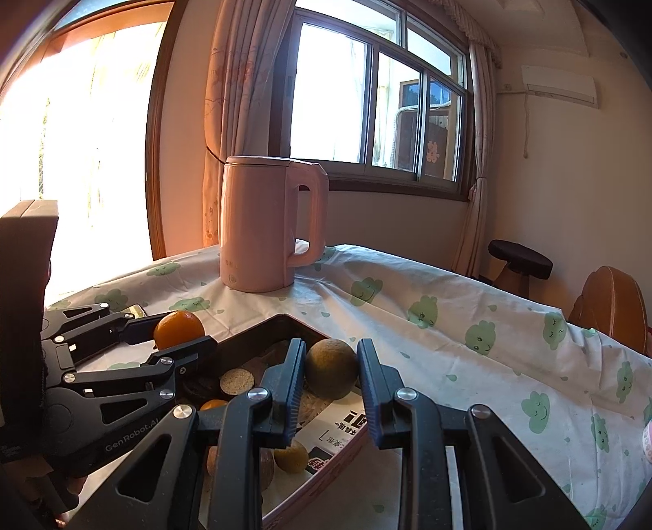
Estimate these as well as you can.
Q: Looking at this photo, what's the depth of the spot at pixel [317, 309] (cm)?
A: 36.2 centimeters
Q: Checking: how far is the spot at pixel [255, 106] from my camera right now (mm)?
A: 781 millimeters
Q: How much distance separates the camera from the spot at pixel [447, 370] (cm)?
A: 25.7 centimeters
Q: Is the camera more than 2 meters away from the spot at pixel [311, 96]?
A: no
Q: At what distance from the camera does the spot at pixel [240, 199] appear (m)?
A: 0.343 meters
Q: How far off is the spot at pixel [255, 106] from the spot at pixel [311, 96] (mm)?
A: 425 millimeters
